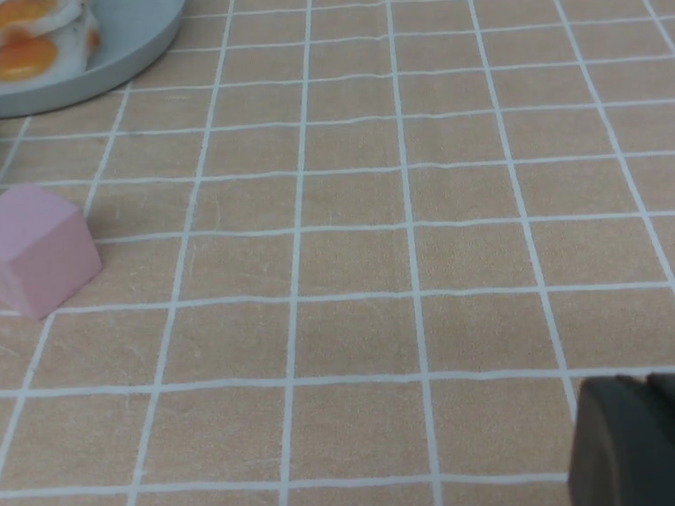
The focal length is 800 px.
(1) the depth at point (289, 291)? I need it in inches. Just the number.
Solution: 12.5
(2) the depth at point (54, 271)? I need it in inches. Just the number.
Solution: 12.2
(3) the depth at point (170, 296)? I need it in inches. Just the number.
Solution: 12.6
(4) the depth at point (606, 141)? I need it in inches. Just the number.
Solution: 14.6
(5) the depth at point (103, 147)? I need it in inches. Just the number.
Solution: 15.6
